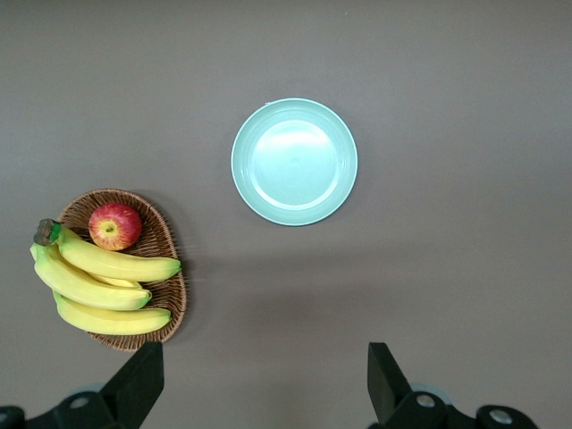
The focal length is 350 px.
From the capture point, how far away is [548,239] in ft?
1.826

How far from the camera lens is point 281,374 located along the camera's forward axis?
2.002 feet

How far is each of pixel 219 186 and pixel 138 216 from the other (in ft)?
0.453

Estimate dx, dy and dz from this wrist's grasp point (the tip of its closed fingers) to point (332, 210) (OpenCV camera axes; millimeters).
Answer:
(80, -75, 384)

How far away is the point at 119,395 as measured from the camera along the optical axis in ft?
0.373

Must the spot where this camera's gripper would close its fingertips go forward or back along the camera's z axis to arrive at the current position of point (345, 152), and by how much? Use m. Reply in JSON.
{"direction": "forward", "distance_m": 0.380}

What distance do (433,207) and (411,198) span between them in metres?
0.039

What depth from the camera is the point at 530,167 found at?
54.4 centimetres

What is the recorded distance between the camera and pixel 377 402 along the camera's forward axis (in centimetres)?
13.3

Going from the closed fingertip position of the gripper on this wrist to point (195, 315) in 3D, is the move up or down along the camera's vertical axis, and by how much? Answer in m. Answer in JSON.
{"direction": "down", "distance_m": 0.109}

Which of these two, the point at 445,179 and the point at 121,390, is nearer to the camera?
the point at 121,390

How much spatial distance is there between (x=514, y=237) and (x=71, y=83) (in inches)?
30.23

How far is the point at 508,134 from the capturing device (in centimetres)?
54.0

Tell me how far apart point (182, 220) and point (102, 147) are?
0.593 ft

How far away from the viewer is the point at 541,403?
23.26 inches

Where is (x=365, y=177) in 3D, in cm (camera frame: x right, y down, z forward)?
(12.5, -6.6, 56.0)

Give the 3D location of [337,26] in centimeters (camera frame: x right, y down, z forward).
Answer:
(7.5, -29.8, 53.4)

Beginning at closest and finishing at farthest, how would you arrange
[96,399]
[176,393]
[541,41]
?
[96,399]
[541,41]
[176,393]

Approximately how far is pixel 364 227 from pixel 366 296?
11.8 cm

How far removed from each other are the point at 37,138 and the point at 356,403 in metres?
0.715

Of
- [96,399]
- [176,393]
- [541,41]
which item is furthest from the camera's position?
[176,393]

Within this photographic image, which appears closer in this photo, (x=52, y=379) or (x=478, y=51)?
(x=478, y=51)

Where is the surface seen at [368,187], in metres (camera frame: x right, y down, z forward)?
(0.129, -0.050, 0.562)

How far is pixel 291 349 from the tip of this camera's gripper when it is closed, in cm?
46.9

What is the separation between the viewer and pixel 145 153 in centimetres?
57.5

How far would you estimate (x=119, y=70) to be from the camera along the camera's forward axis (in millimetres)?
559

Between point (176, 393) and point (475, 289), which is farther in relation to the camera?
point (176, 393)
